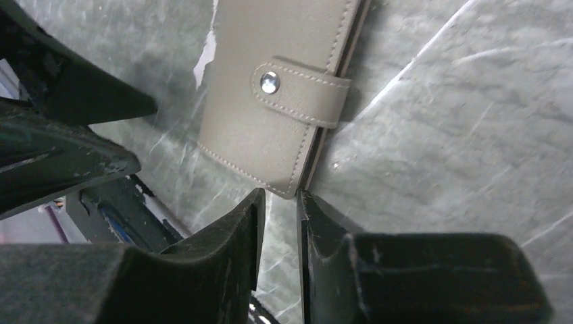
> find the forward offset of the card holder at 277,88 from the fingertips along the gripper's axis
Approximately 2.7 centimetres.
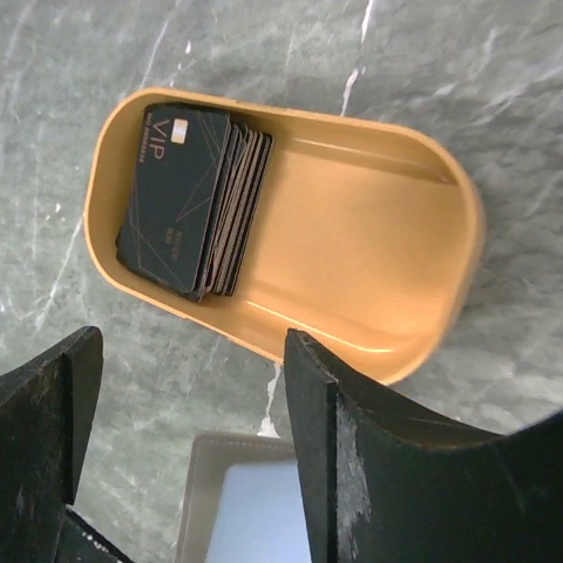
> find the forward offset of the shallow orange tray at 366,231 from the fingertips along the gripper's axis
Approximately 8.2 centimetres.
